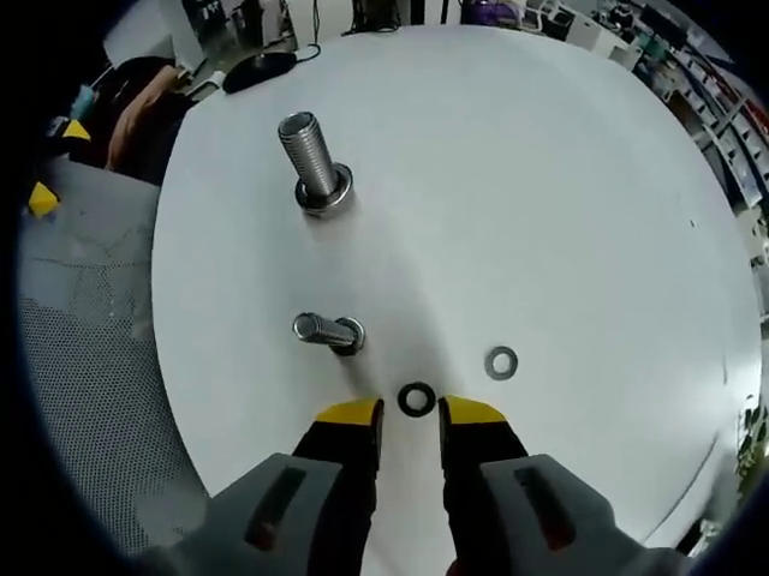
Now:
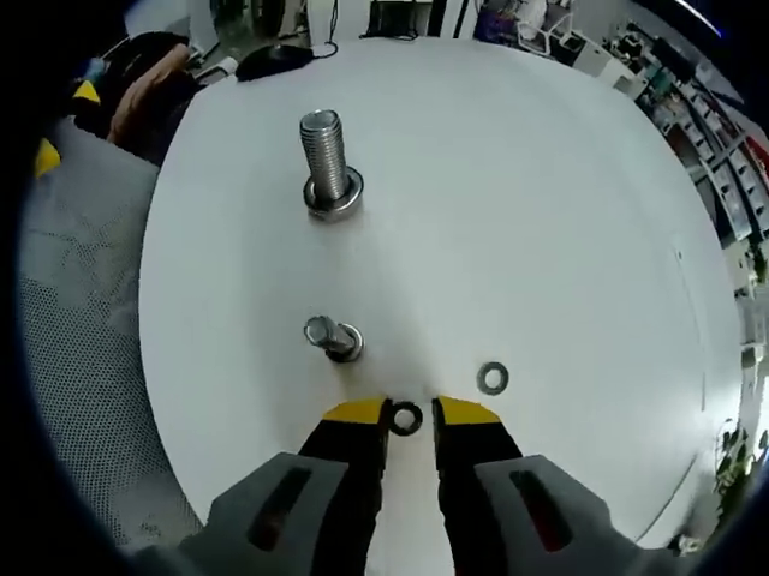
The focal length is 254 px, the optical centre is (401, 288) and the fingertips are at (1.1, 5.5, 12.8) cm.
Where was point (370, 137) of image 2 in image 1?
[359, 131]
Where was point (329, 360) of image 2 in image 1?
[334, 354]
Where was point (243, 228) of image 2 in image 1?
[239, 234]
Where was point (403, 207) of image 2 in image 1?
[395, 196]
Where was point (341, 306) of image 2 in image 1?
[339, 301]
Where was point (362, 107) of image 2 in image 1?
[350, 101]
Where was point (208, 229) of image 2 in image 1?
[205, 239]
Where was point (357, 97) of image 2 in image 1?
[345, 93]
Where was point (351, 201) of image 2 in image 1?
[342, 195]
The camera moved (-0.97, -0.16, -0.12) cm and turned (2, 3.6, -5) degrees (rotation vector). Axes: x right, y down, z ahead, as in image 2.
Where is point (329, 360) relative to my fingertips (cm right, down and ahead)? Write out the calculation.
Match in image 1: (334, 354)
Lens distortion: small
Corrected for the turn = (334, 354) rotated by (-2, -3.6, 5) degrees = (310, 358)
Shift in x = 310 − 329 = -19 px
Pixels from centre = 310 − 401 = -91 px
Depth = (focal length × move right − pixels from centre × move ahead) ÷ shift = (254 × (-0.97) − (-91) × (-0.12)) ÷ (-19) = (-246.38 − 10.92) ÷ (-19) = -257.3 ÷ (-19) = 13.5 cm
Right of the camera ≈ -4.0 cm
Down from the camera ≈ 4.1 cm
From the fingertips = (right, down, depth) − fingertips = (-4.0, 4.1, 13.5) − (1.1, 5.5, 12.8) = (-5.1, -1.4, 0.7) cm
Between the fingers? no
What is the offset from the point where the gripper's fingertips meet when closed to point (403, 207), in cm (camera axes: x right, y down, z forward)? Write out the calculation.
Match in image 1: (395, 196)
Lens distortion: small
Corrected for the turn = (395, 196) rotated by (-2, -3.6, 5) degrees = (387, 205)
Shift in x = 387 − 403 = -16 px
Pixels from centre = 387 − 401 = -14 px
Depth = (focal length × move right − pixels from centre × move ahead) ÷ shift = (254 × (-0.97) − (-14) × (-0.12)) ÷ (-16) = (-246.38 − 1.68) ÷ (-16) = -248.06 ÷ (-16) = 15.5 cm
Right of the camera ≈ 0.1 cm
Down from the camera ≈ -5.2 cm
From the fingertips = (right, down, depth) − fingertips = (0.1, -5.2, 15.5) − (1.1, 5.5, 12.8) = (-1.0, -10.7, 2.7) cm
Between the fingers? no
